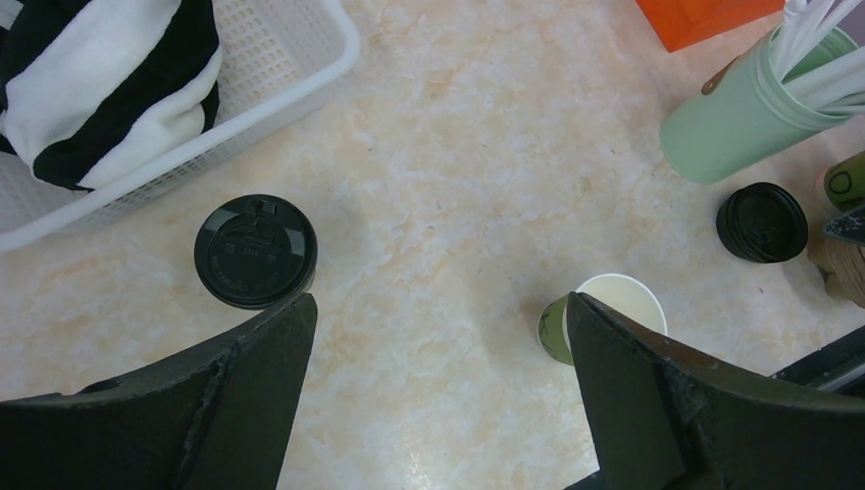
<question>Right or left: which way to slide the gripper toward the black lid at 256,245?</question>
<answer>left</answer>
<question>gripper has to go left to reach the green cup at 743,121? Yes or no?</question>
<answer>no</answer>
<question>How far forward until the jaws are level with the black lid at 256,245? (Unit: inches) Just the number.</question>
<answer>5.2</answer>
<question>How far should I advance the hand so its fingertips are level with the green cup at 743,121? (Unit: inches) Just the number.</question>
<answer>11.6</answer>
